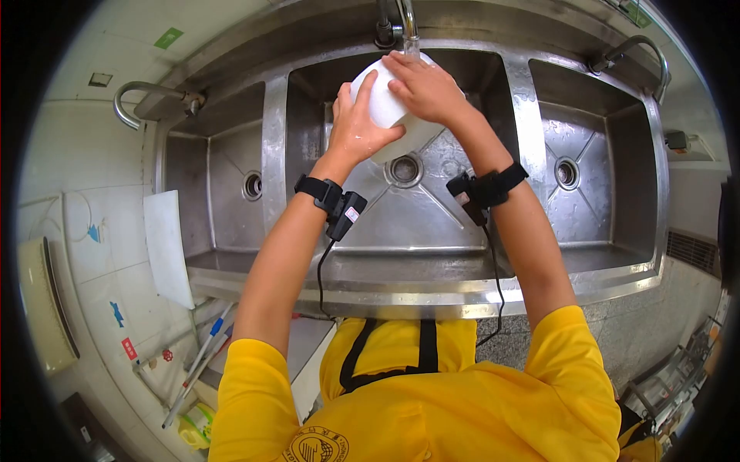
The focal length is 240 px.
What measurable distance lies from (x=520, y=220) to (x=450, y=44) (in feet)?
1.378

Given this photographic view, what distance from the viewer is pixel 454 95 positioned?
0.233 m

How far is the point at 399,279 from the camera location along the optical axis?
1.613 ft

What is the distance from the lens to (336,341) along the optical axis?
0.508 meters

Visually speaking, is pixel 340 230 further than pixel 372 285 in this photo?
No

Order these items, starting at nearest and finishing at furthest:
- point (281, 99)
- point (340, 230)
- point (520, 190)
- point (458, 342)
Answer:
point (520, 190) < point (340, 230) < point (458, 342) < point (281, 99)

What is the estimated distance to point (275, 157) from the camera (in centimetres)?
47.2

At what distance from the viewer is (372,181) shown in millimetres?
690

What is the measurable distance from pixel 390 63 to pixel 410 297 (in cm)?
41.4

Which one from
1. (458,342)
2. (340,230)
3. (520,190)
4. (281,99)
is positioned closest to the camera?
(520,190)

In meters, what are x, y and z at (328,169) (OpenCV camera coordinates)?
(-0.057, -0.078, 0.273)

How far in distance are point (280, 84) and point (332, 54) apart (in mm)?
139

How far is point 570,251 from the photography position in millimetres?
559

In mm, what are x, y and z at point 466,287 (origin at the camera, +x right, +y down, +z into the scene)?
(180, 105, 444)

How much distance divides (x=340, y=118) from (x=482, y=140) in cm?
18.3

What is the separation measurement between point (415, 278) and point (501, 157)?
0.326 meters

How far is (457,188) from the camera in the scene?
0.286 meters

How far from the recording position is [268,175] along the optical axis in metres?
0.481

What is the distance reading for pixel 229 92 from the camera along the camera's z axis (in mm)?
486

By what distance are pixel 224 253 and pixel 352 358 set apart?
2.379 ft

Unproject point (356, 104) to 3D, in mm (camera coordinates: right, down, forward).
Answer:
(-26, -170, 273)

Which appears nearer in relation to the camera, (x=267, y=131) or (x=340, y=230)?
(x=340, y=230)

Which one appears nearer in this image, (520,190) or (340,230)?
(520,190)
